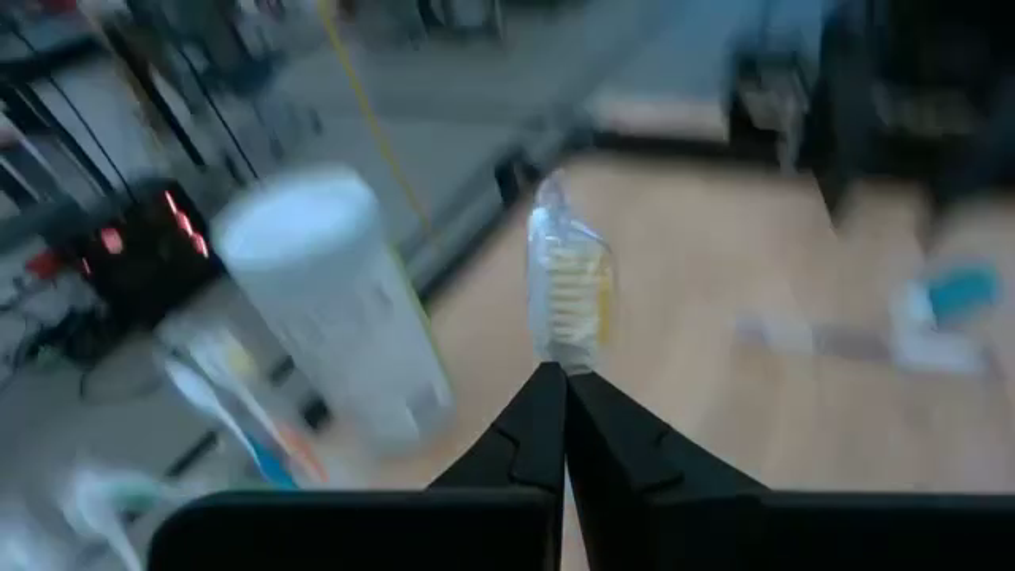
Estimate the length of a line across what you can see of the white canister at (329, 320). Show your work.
Real size ~ 9.1 cm
Endpoints: (288, 350), (402, 268)
Apparent size = sqrt((402 - 288)**2 + (350 - 268)**2) = 140 px
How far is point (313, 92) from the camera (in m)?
4.041
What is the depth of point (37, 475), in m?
1.666
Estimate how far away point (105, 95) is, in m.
2.456
